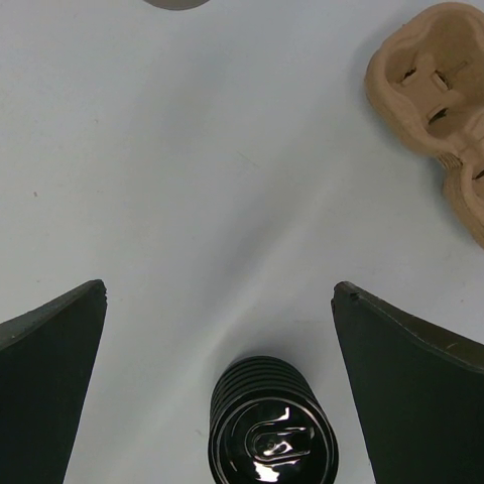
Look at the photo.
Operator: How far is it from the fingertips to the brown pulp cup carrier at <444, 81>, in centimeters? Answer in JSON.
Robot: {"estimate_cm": 32.0}
